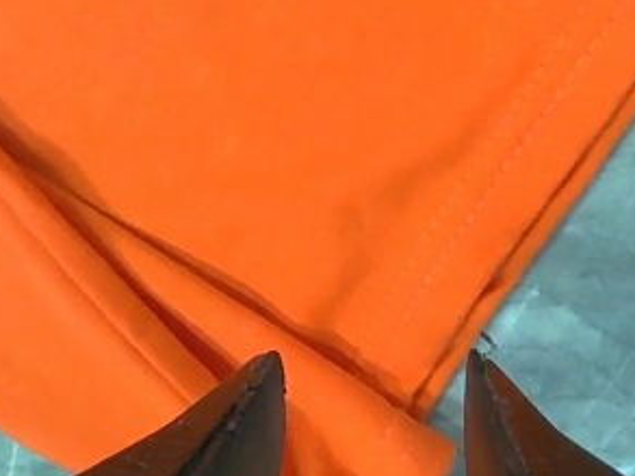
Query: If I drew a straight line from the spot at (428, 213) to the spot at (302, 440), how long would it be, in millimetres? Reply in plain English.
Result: A string stretched from the spot at (428, 213) to the spot at (302, 440) would measure 66mm.
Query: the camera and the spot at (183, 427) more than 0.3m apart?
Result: No.
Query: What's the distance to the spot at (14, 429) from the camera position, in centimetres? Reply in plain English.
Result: The depth of the spot at (14, 429) is 25.2cm.
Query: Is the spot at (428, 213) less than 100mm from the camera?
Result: No.
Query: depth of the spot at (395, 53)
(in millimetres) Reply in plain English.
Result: The camera is separated from the spot at (395, 53) by 184mm.
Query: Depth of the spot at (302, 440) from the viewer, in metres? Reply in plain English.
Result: Relative to the camera, the spot at (302, 440) sits at a depth of 0.212m.
